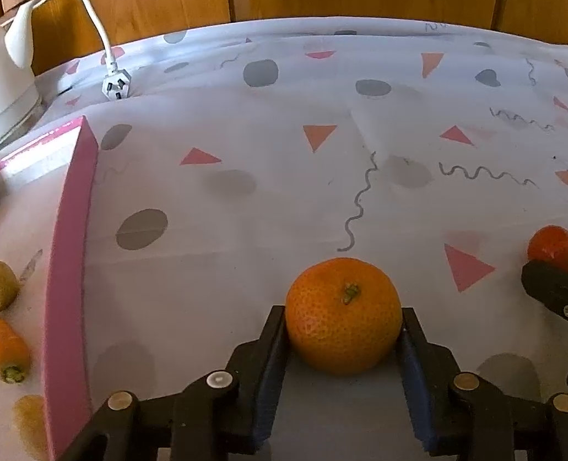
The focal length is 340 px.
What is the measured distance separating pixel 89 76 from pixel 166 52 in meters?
0.114

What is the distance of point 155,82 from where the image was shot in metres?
0.325

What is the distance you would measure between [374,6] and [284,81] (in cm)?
22.4

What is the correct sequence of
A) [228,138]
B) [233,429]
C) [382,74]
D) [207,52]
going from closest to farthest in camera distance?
[233,429] < [228,138] < [382,74] < [207,52]

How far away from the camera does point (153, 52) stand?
36.2cm

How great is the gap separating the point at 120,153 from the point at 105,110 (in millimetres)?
65

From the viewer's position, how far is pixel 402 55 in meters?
0.274

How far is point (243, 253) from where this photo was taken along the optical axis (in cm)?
15.5

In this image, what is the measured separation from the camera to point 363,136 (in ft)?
0.725

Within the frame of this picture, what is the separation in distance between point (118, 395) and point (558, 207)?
0.787 ft

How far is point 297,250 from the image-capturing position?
15.4 centimetres

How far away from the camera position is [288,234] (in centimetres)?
16.1

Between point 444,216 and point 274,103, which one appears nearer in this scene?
point 444,216

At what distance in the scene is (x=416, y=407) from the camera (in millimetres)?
75

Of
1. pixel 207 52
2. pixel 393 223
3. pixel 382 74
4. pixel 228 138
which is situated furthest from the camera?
pixel 207 52

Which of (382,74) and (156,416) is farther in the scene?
(382,74)

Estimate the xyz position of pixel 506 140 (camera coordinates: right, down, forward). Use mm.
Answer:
(169, -71, 214)

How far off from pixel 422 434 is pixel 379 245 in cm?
9.8

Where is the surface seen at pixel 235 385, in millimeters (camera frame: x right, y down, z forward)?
(-13, 38, 77)

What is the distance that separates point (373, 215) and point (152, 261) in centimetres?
11.2

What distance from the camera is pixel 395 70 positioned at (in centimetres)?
27.7

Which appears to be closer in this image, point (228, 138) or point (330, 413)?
point (330, 413)

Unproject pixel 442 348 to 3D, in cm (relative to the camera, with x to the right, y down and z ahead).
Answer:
(4.5, 3.5, 8.6)
